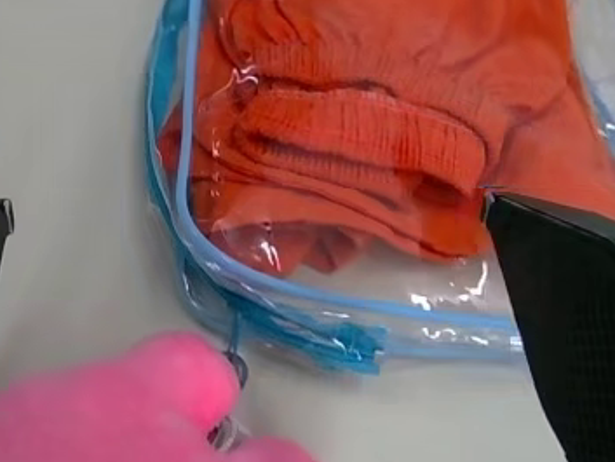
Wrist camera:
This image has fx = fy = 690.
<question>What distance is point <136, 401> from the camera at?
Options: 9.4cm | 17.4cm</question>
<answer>17.4cm</answer>
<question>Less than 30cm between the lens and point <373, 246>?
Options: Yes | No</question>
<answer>Yes</answer>
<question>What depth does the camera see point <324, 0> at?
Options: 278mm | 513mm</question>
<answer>278mm</answer>
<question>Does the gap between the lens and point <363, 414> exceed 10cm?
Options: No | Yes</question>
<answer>Yes</answer>
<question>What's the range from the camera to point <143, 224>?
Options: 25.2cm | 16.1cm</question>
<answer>25.2cm</answer>
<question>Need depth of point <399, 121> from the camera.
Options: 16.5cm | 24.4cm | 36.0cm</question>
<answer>24.4cm</answer>
